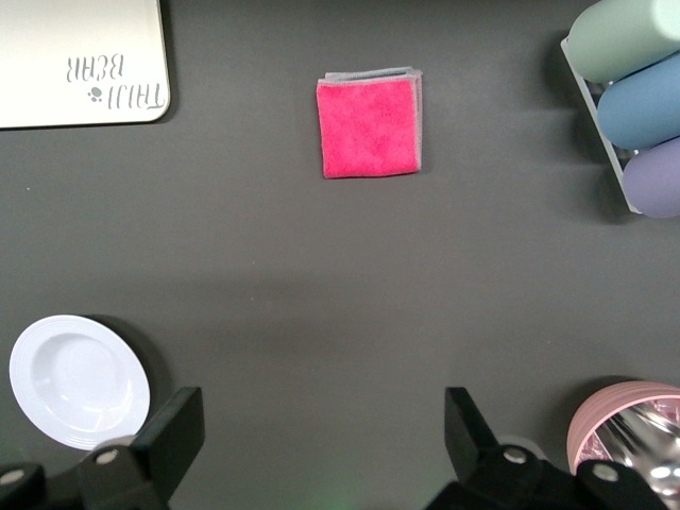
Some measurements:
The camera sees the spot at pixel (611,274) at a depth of 20 in.
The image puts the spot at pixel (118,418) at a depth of 24 in.
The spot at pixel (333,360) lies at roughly 23 in from the camera.
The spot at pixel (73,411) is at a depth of 25 in.
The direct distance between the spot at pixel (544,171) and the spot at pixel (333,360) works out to 15 in.
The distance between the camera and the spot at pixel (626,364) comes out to 21 in.
